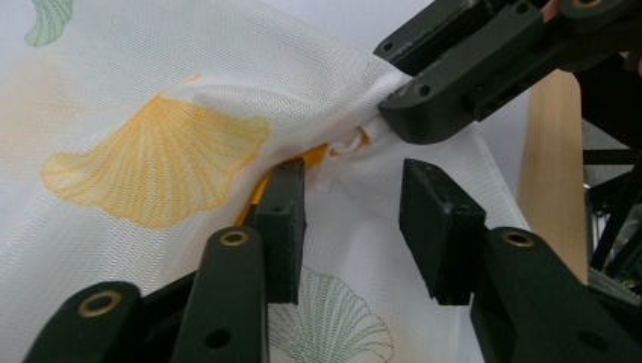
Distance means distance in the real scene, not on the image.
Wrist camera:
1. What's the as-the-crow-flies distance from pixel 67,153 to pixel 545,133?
11.3 in
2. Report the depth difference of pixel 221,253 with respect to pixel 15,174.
-1.8 in
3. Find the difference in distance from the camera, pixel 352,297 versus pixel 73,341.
3.0 in
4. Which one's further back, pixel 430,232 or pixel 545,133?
pixel 545,133
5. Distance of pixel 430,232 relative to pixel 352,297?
2.3 in
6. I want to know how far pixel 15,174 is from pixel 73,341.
3.8 in
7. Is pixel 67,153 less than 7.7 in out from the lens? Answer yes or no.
yes
